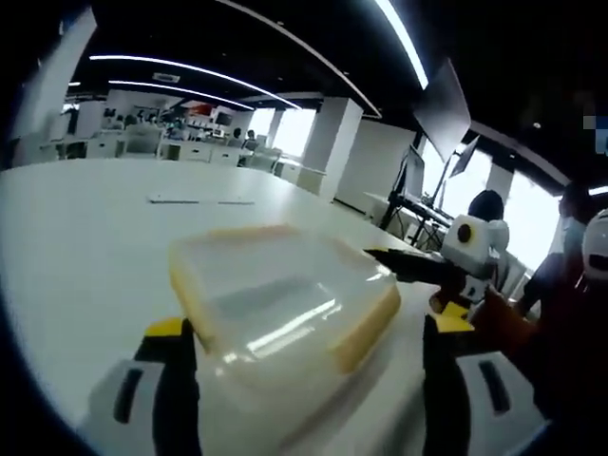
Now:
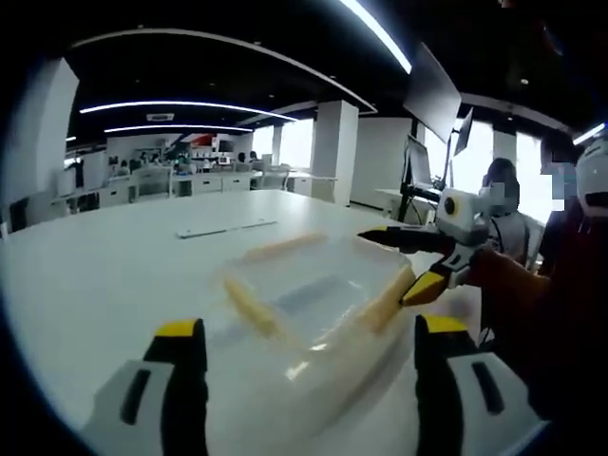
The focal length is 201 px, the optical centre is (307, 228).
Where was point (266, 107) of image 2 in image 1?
[272, 89]
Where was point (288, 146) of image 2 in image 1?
[285, 132]
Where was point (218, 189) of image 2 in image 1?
[205, 160]
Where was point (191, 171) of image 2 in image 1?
[183, 137]
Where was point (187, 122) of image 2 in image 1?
[191, 87]
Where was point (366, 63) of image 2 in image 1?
[383, 67]
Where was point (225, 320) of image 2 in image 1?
[172, 307]
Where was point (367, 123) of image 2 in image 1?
[368, 127]
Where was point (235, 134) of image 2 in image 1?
[235, 109]
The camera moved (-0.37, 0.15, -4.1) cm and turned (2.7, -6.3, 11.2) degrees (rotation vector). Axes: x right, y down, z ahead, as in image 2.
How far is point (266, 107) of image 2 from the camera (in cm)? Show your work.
Same point in image 1: (272, 89)
Lens distortion: too large to triangulate
Depth by eye: about 504.5 cm
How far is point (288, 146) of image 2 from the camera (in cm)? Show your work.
Same point in image 1: (285, 132)
Lens distortion: too large to triangulate
Depth by eye: about 571.4 cm
